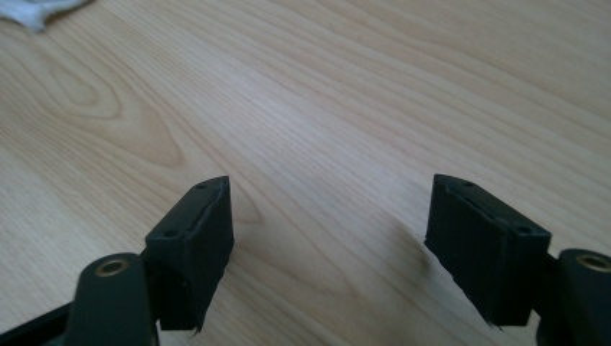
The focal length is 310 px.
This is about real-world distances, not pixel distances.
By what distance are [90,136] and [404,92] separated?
135mm

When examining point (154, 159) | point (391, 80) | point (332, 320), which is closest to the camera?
point (332, 320)

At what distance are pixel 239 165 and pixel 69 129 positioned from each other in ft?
0.23

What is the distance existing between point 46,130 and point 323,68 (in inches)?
4.70

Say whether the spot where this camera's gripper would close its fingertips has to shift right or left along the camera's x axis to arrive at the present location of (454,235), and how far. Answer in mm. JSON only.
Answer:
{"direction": "right", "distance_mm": 30}

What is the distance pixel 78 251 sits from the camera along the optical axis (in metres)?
0.11

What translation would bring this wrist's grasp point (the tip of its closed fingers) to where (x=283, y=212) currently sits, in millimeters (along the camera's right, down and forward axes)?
(-17, 8, 2)

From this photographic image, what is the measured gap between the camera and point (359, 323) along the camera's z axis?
0.335ft

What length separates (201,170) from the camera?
0.12 metres

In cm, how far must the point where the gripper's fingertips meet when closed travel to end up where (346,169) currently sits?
1.6

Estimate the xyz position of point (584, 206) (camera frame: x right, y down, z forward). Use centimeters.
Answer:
(11.2, 1.4, 12.5)

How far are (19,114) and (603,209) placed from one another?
9.46 inches

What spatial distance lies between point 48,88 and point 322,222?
0.13m

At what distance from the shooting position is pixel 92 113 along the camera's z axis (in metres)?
0.13

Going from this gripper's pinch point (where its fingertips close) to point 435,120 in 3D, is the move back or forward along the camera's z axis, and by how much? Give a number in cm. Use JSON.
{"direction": "forward", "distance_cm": 2.4}

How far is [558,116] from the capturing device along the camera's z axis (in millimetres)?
142

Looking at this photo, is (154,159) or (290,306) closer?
(290,306)

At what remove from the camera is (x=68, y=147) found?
122mm

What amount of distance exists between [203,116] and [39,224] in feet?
0.23

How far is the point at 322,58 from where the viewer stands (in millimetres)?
150

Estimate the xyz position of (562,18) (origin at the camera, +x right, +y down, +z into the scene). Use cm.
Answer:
(14.2, -8.5, 17.2)

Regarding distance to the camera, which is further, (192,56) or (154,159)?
(192,56)

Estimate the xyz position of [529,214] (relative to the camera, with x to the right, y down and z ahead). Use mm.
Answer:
(88, 16, 122)

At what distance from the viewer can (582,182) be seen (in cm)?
13.0

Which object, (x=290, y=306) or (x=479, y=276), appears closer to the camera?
(x=479, y=276)

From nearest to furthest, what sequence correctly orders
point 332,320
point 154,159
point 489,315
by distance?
point 489,315 < point 332,320 < point 154,159

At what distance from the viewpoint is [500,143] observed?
0.445ft
